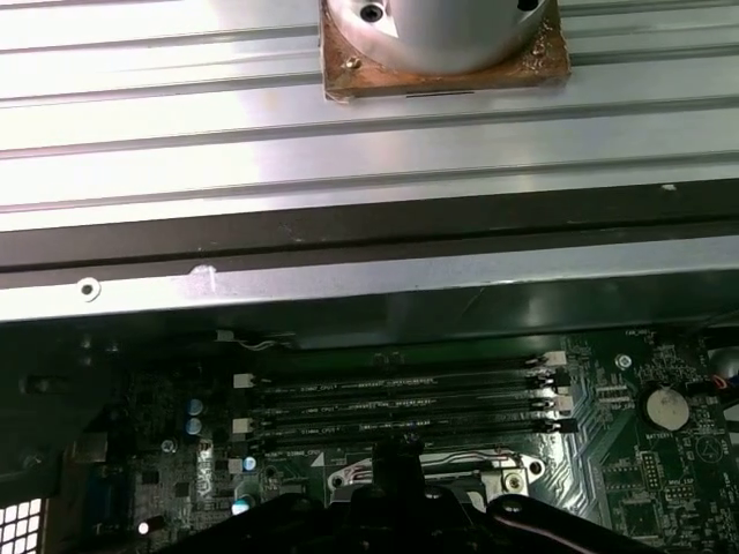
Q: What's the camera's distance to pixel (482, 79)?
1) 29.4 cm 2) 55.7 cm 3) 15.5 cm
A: 1)
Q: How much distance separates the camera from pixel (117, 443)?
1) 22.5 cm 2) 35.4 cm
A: 1)
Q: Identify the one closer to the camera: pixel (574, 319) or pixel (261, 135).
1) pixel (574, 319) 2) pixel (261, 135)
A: 1)
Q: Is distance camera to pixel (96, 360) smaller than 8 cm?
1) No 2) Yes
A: 1)
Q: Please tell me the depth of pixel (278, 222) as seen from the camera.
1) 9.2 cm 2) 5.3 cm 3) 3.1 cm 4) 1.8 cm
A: 1)
